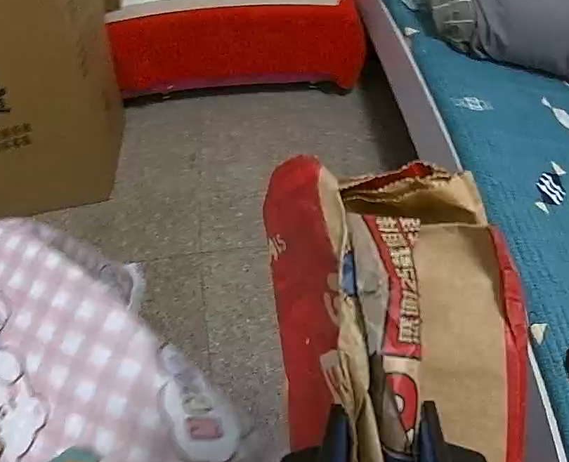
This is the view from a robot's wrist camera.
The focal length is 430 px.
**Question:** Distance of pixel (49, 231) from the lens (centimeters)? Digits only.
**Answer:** 37.6

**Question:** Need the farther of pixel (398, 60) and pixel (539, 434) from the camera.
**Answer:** pixel (398, 60)

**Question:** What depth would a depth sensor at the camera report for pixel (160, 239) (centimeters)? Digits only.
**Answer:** 112.2

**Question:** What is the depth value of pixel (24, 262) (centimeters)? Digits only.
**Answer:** 28.8

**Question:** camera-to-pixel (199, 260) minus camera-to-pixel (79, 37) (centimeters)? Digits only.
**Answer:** 25.5

